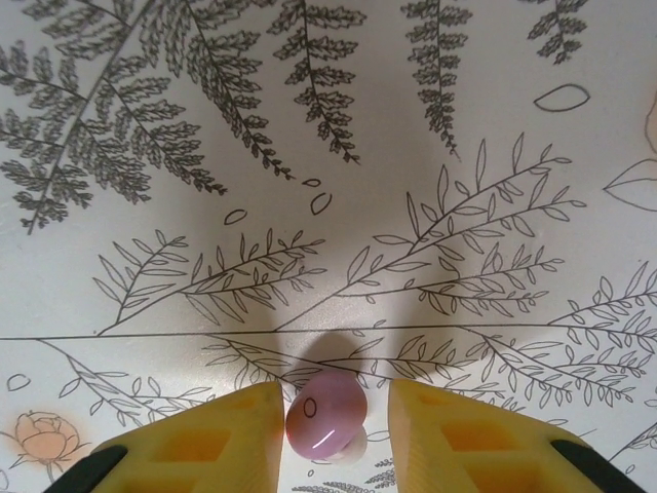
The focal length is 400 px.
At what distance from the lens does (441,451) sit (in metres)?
0.06

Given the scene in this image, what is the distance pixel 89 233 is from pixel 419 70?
6.9cm

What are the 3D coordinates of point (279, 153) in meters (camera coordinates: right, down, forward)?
(-0.009, -0.017, 0.073)

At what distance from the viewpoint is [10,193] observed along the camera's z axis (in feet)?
0.25

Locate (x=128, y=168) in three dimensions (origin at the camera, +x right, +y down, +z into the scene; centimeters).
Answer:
(-3.7, -1.4, 7.3)

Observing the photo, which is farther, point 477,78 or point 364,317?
point 364,317

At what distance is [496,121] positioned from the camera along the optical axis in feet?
0.23

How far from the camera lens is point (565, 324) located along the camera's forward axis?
0.09 metres

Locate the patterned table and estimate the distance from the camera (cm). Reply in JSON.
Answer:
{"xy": [308, 155], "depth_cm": 7.3}

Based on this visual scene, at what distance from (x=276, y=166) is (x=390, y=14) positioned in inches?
1.23

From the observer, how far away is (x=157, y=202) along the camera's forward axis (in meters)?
0.08

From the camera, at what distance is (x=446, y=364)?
9.6cm

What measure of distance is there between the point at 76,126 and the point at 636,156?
0.10 meters

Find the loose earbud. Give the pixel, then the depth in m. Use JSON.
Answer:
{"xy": [325, 421], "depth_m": 0.089}

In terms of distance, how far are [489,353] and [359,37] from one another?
0.07m

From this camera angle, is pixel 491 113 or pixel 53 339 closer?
pixel 491 113

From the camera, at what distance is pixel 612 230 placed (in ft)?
0.27

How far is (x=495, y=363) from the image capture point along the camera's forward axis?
0.317 feet
